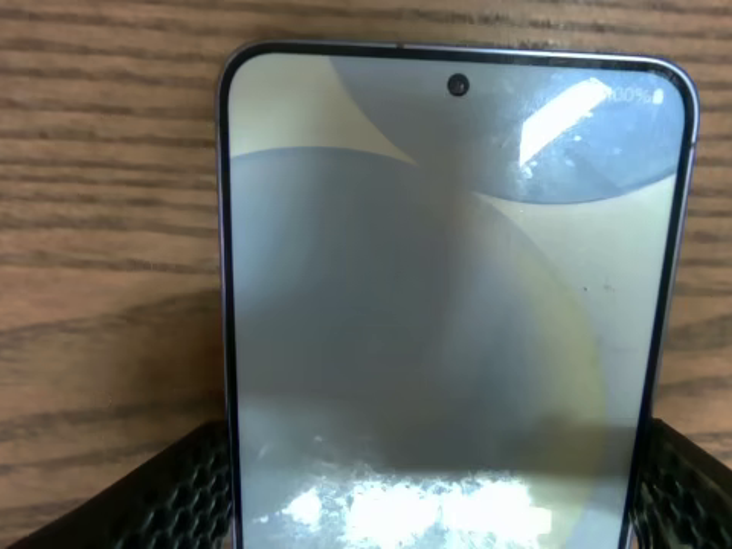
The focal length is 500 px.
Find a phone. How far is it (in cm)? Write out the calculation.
Position in the image: (455, 180)
Edge pixels: (222, 293), (668, 298)
Size in pixels = √((668 − 222)² + (298 − 293)²) = 446 px
Physical size ≈ 7.4 cm
Depth = focal length × physical size / size in pixels = 500 × 7.4 / 446 = 8.3 cm
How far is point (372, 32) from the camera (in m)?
0.082
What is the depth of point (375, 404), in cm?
8.5
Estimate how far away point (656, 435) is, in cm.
8.8
